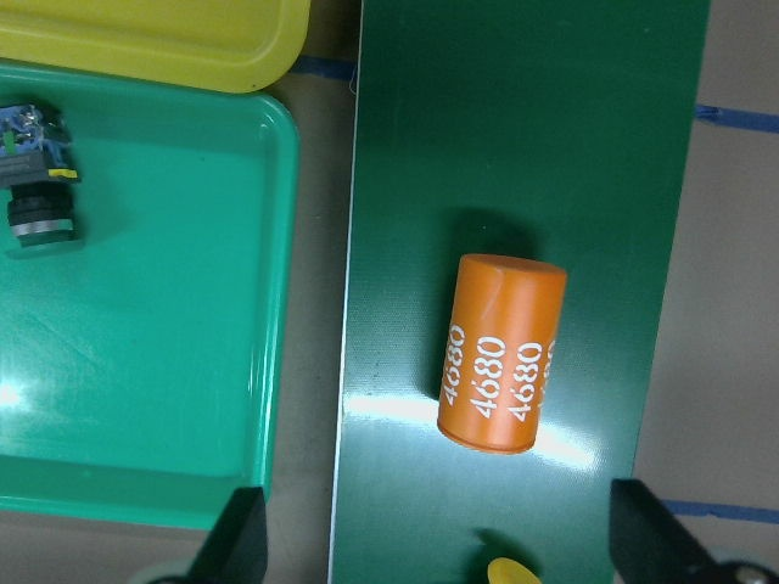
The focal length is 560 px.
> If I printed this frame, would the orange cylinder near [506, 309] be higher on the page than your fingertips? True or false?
True.
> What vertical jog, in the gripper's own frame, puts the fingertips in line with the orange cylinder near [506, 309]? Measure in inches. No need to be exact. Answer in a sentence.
The up/down offset of the orange cylinder near [506, 309] from the tool axis, in the gripper's own frame, is 2 inches up.
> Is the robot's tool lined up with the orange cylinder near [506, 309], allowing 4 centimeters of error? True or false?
false
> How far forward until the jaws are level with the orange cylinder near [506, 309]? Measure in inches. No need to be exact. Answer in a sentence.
In the pointing direction, the distance still to close between the jaws and the orange cylinder near [506, 309] is 3 inches.
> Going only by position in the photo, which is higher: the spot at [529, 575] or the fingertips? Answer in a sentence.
In the photo, the fingertips appear higher than the spot at [529, 575].
